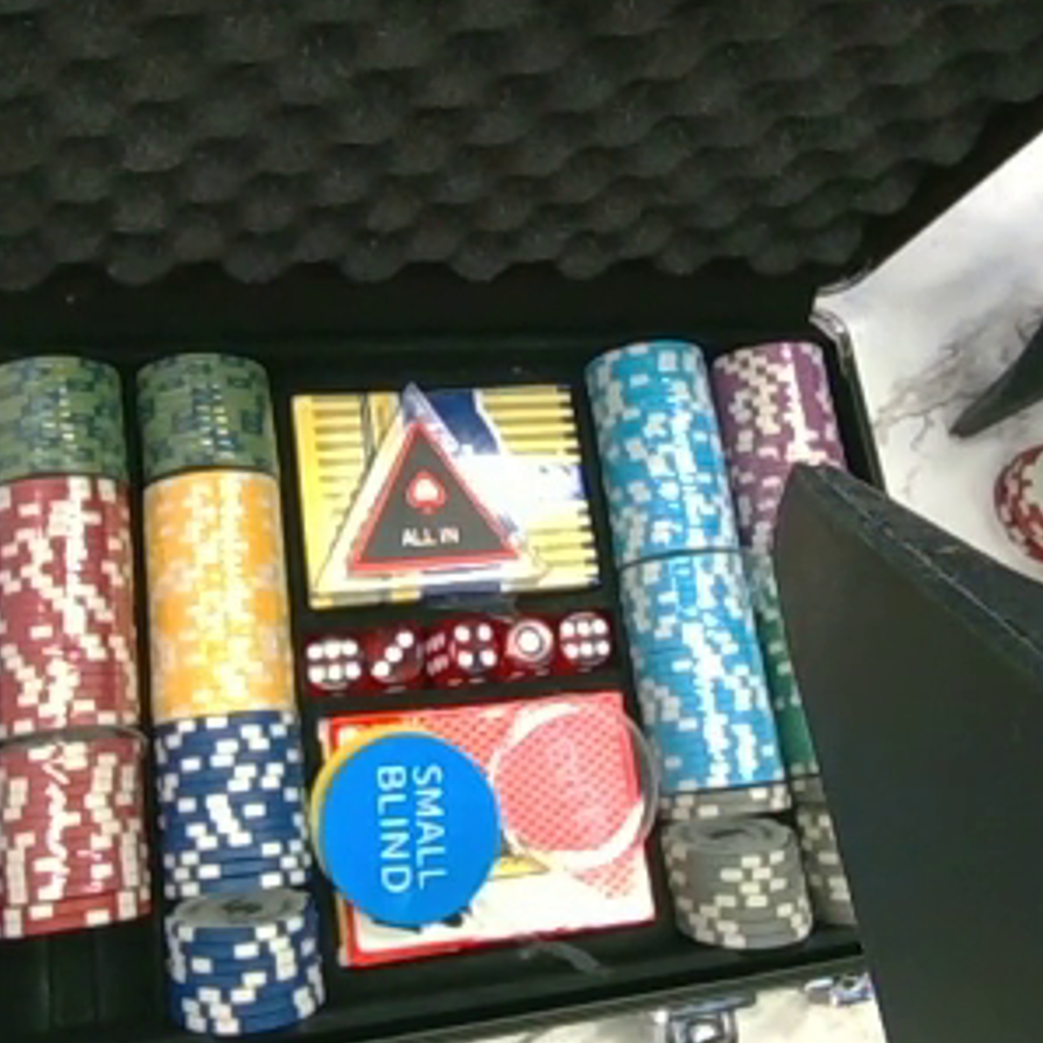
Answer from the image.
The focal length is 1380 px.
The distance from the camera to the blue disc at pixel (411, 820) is 37.2 centimetres.
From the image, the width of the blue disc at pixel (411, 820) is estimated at 4.9 centimetres.
